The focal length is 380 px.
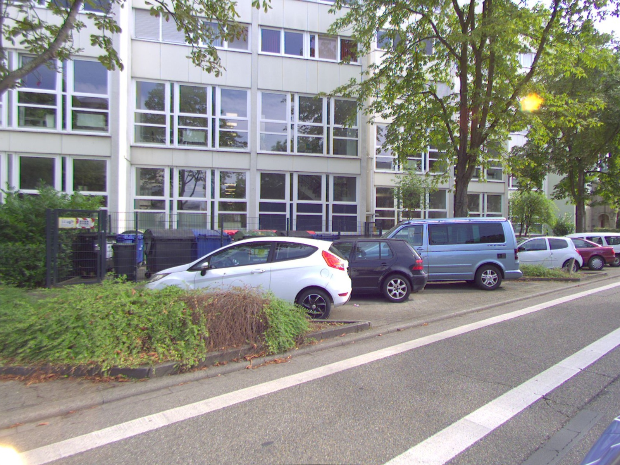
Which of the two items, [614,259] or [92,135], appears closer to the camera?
[92,135]

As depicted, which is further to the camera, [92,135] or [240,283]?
[92,135]

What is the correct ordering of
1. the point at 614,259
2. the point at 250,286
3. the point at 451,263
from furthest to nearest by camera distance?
the point at 614,259, the point at 451,263, the point at 250,286

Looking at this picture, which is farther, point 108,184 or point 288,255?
point 108,184

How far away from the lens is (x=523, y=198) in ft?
94.9

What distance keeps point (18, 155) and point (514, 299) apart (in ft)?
56.7

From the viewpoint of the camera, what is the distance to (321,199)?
18831mm

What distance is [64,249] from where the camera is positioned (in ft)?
36.0

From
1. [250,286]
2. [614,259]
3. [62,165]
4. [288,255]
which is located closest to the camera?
[250,286]

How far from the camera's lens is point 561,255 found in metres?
14.6

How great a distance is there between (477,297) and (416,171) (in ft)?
53.1

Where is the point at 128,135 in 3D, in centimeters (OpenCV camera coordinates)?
(-779, -399, 1663)

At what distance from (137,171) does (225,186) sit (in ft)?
15.9

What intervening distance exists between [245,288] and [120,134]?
11936 millimetres

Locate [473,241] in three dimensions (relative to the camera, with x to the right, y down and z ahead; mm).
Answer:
(4503, 250, 10485)

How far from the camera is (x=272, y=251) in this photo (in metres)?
6.85

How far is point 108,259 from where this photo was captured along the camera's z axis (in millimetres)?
11996

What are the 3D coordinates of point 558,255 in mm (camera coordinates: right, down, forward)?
(9592, 849, 14655)

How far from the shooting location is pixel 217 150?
17.7m

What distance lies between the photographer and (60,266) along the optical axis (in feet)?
35.8

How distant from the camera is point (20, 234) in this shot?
964 cm

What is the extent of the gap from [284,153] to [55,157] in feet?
30.3

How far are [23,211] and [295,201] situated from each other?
35.7 feet
